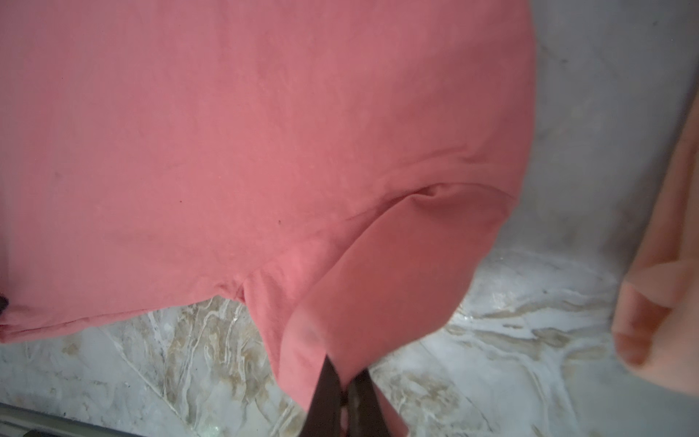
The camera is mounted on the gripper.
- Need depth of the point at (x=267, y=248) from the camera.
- About 17.5 cm
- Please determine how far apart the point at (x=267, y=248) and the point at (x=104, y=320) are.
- About 24.1 cm
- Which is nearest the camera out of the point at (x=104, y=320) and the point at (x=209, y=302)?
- The point at (x=209, y=302)
